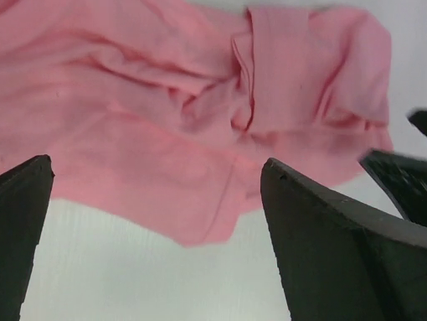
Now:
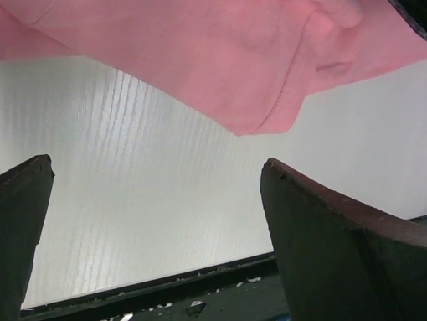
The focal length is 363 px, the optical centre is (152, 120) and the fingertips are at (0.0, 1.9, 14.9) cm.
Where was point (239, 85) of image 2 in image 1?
[181, 212]
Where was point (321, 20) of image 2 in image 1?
[245, 161]
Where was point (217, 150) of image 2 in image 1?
[170, 261]
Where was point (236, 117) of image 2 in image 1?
[181, 234]
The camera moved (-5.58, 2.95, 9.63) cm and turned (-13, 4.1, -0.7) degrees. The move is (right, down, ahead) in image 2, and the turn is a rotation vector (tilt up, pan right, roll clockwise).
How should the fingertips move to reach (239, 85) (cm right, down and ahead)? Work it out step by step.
Match in image 1: (181, 212)
Lens distortion: small
With the camera's turn undone = (181, 212) rotated by (13, -4.1, 0.7) degrees = (154, 128)
Shift in x = 154 - 239 = -85 px
Pixels from centre = 154 - 152 = 2 px
Depth = (focal length * move right - pixels from centre * move ahead) / shift = (363 * (-5.58) - 2 * 9.63) / (-85) = (-2025.54 - 19.26) / (-85) = -2044.8 / (-85) = 24.1 cm
Right of the camera = (x - centre x) * depth / focal length = (239 - 152) * 24.1 / 363 = 5.8 cm
Down from the camera = (y - centre y) * depth / focal length = (85 - 120) * 24.1 / 363 = -2.3 cm
Offset = (right, down, depth) - fingertips = (5.8, -2.3, 24.1) - (0.0, 1.9, 14.9) = (5.8, -4.2, 9.2) cm
Between the fingers? no
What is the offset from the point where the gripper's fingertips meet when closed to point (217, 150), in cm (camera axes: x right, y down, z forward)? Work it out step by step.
Match in image 1: (170, 261)
Lens distortion: small
With the camera's turn undone = (170, 261) rotated by (13, -4.1, 0.7) degrees = (142, 172)
Shift in x = 142 - 217 = -75 px
Pixels from centre = 142 - 152 = -10 px
Depth = (focal length * move right - pixels from centre * move ahead) / shift = (363 * (-5.58) - (-10) * 9.63) / (-75) = (-2025.54 - (-96.3)) / (-75) = -1929.24 / (-75) = 25.7 cm
Right of the camera = (x - centre x) * depth / focal length = (217 - 152) * 25.7 / 363 = 4.6 cm
Down from the camera = (y - centre y) * depth / focal length = (150 - 120) * 25.7 / 363 = 2.1 cm
Offset = (right, down, depth) - fingertips = (4.6, 2.1, 25.7) - (0.0, 1.9, 14.9) = (4.6, 0.2, 10.8) cm
Between the fingers? no
